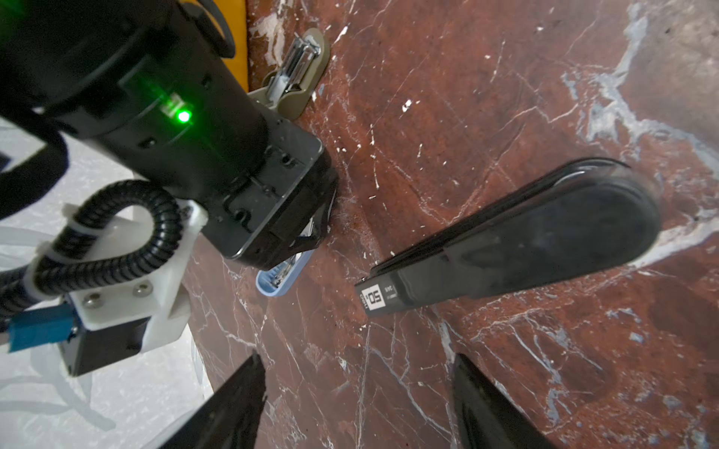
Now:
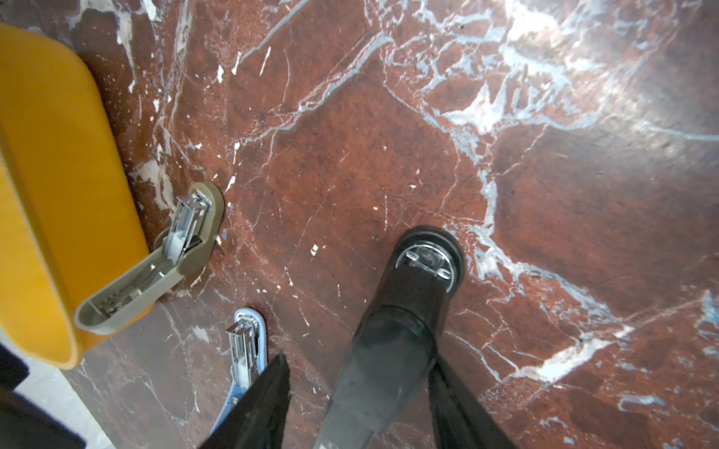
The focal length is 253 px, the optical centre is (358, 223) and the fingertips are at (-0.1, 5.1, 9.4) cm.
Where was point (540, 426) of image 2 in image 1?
[605, 316]
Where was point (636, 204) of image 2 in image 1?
out of view
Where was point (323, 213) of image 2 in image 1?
[428, 64]
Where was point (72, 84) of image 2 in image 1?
out of view
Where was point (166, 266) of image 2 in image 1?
[267, 105]
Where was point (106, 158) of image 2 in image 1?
[236, 9]
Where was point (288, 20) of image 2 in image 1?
out of view
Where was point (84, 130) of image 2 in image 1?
out of view
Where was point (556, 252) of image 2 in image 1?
[703, 106]
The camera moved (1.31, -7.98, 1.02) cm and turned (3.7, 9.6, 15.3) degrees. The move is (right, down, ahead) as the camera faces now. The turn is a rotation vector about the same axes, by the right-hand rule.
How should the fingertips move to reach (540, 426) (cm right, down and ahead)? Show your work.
Match in image 1: (605, 316)
Lens distortion: small
Corrected for the turn = (605, 316) rotated by (-3.7, -9.6, -15.3) degrees = (552, 265)
Shift in y = 265 − 426 = -161 px
Pixels from centre = 265 − 223 = 42 px
Depth = (focal length × move down − pixels from centre × move ahead) / shift = (253 × (-7.98) − 42 × 1.02) / (-161) = (-2018.94 − 42.84) / (-161) = -2061.78 / (-161) = 12.8 cm
Right of the camera ≈ 9.2 cm
Down from the camera ≈ 9.7 cm
From the fingertips = (right, down, depth) − fingertips = (9.2, 9.7, 12.8) − (-0.1, 5.1, 9.4) = (9.3, 4.6, 3.4) cm
Would the fingertips close on that exact spot? no
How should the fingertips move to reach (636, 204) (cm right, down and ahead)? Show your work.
Match in image 1: out of view, so can't triangulate
Depth by eye ≈ 9.9 cm
Right of the camera = (x − centre x) × depth / focal length = (636 − 358) × 9.9 / 253 = 10.9 cm
Down from the camera = (y − centre y) × depth / focal length = (204 − 223) × 9.9 / 253 = -0.7 cm
From the fingertips = (right, down, depth) − fingertips = (10.9, -0.7, 9.9) − (-0.1, 5.1, 9.4) = (11.0, -5.8, 0.5) cm
Would the fingertips close on that exact spot? no
